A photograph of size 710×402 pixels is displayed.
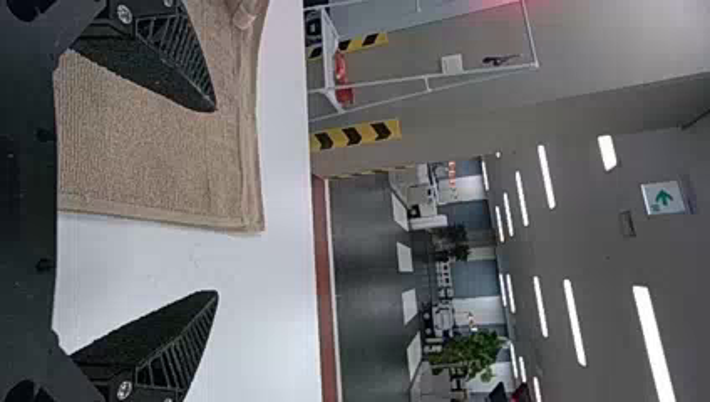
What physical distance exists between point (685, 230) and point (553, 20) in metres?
1.88

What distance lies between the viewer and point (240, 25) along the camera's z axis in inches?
18.29

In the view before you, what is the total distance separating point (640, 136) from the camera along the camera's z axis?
10.144ft

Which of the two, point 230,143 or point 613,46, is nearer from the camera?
point 230,143

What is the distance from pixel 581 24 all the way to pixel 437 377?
7962mm

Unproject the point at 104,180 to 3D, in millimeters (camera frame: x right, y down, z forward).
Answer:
(-181, -14, 255)

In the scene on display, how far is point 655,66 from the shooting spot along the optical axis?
1904mm

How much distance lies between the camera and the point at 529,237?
791.7 centimetres

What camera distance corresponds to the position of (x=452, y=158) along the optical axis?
2.86 metres

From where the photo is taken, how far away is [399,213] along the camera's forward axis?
7.56 m

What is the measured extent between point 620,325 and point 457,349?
16.371 feet

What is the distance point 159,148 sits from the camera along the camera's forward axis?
304 millimetres

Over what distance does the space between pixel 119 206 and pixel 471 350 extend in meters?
9.11

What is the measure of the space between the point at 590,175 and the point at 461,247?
821.7cm

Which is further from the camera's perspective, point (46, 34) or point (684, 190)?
point (684, 190)

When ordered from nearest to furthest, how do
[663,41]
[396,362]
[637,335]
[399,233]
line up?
[663,41]
[637,335]
[396,362]
[399,233]

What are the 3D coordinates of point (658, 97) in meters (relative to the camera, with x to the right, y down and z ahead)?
(1.715, -0.583, 2.069)

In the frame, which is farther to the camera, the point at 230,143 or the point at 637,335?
the point at 637,335

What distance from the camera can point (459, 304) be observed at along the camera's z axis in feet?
40.35

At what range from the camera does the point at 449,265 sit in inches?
492.46

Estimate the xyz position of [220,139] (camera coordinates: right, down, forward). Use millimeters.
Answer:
(-151, -64, 390)

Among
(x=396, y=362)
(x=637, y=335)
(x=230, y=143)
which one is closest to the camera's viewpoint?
(x=230, y=143)

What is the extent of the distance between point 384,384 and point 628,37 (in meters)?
4.14
